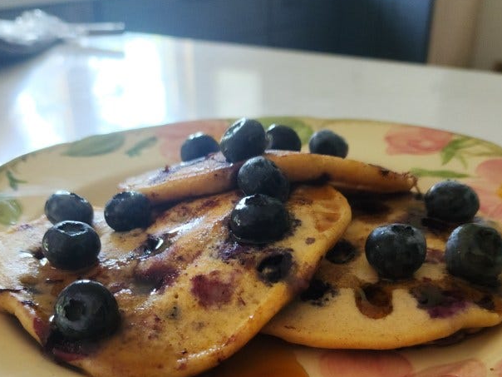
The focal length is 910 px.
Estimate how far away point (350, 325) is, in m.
0.239
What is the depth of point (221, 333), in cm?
23.2
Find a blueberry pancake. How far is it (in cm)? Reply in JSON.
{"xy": [166, 285], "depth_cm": 24.6}
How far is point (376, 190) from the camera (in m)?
0.284
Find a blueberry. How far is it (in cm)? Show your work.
Location: (86, 310)
Edge pixels: (54, 311), (117, 310)
Apparent size = √((117 - 54)² + (311 - 310)²) = 63 px
Real size ≈ 1.6 cm
Distance from the camera = focal length · real size / apparent size = 910 · 1.6 / 63 = 23.1 cm
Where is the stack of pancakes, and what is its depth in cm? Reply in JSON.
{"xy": [253, 282], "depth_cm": 23.9}
